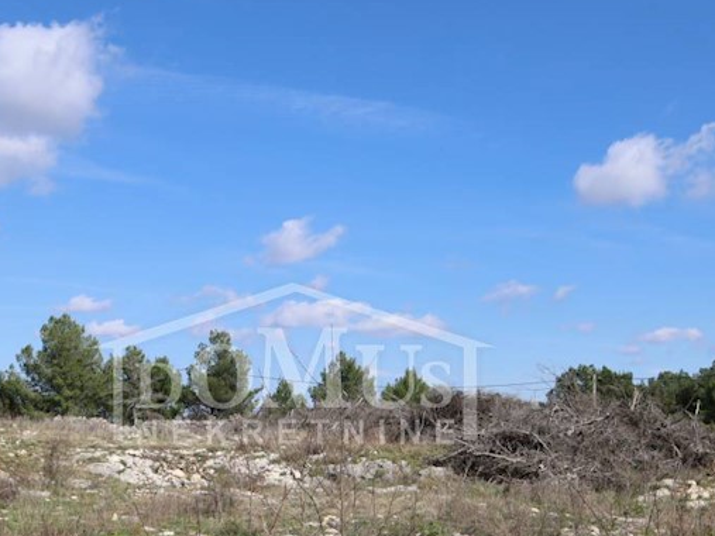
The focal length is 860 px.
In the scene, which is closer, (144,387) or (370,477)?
(370,477)

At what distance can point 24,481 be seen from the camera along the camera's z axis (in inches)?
546

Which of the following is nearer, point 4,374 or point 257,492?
point 257,492

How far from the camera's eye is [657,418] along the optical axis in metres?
18.4

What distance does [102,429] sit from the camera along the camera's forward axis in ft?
78.8

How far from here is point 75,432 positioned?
73.8 feet

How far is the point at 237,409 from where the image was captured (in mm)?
35329

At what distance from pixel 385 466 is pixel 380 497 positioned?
3704mm

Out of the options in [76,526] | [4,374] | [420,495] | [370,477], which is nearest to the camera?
[76,526]

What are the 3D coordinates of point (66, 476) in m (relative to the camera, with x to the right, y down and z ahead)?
(-5.30, 3.80, 15.03)

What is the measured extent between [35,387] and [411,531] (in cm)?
3063

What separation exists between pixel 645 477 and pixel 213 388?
962 inches

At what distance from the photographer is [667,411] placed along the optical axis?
25.5 m

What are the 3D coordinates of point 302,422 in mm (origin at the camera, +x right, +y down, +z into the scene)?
(-1646, 4585, 24900)

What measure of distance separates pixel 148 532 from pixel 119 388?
2970 cm

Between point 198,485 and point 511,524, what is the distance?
638 cm

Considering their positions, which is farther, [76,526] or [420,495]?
[420,495]

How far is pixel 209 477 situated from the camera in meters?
15.9

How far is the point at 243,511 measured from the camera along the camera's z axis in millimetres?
11768

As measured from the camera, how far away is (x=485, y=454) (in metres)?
17.1

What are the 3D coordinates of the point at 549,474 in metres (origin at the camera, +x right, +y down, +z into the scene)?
(2.97, 3.27, 13.46)

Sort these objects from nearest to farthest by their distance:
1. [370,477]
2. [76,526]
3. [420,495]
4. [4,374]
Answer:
1. [76,526]
2. [420,495]
3. [370,477]
4. [4,374]

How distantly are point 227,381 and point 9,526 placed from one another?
89.7ft
